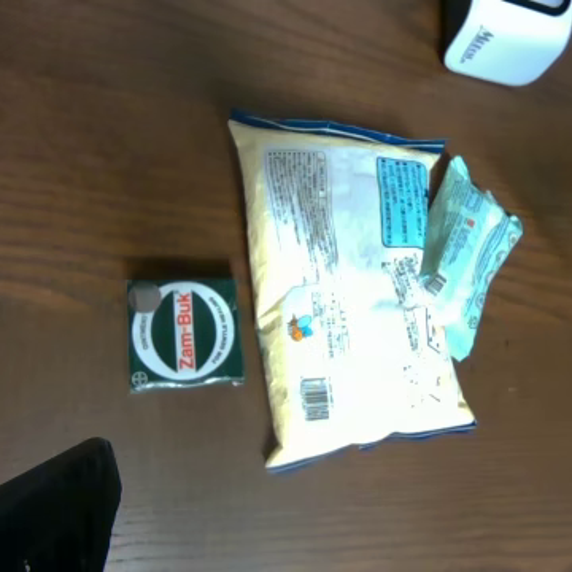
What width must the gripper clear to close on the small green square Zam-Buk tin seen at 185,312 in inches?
About 2.3 in.

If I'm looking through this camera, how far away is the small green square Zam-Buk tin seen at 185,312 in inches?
Close to 11.6 in.

